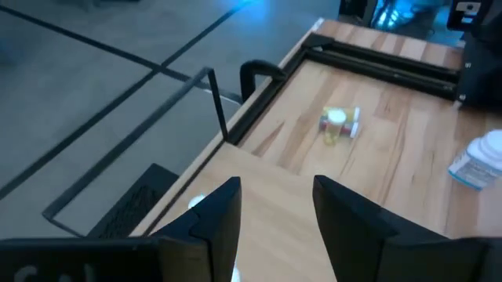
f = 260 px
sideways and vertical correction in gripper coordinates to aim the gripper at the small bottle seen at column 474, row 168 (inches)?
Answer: 11.6 in to the right / 3.8 in down
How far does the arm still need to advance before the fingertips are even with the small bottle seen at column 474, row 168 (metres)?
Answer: 0.219 m
